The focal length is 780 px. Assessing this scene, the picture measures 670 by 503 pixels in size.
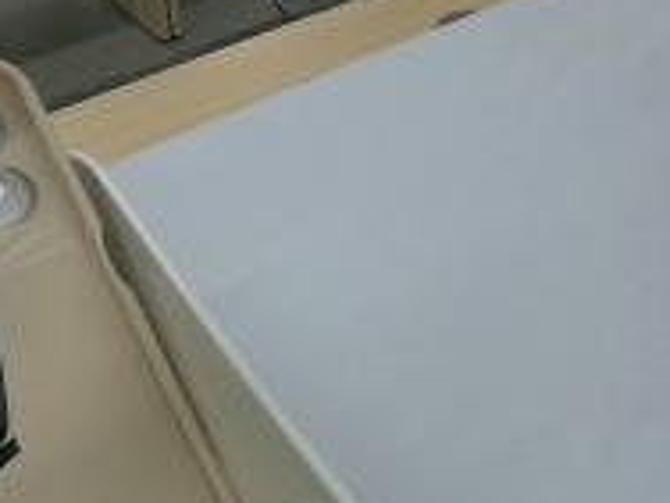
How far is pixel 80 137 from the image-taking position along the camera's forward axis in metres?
0.451

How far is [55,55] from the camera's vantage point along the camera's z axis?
1806mm

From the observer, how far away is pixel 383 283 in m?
0.333

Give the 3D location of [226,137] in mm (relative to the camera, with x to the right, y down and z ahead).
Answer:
(-59, -61, 412)

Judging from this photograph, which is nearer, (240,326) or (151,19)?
(240,326)

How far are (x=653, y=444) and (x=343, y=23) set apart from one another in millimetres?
368

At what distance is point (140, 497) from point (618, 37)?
398mm

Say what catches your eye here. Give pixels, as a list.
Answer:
- beige phone case [19, 397]

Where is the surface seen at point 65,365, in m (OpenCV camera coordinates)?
(-0.083, 0.035, 0.234)

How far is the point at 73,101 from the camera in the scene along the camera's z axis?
168.1cm

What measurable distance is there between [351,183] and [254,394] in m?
0.217

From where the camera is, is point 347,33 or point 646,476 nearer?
point 646,476

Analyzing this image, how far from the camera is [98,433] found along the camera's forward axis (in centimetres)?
23.5

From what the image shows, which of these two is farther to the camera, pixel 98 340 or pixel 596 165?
pixel 596 165

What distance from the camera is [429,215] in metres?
0.365

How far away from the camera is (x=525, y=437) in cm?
27.9

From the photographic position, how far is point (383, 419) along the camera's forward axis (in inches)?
11.20

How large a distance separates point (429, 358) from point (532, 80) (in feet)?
0.708
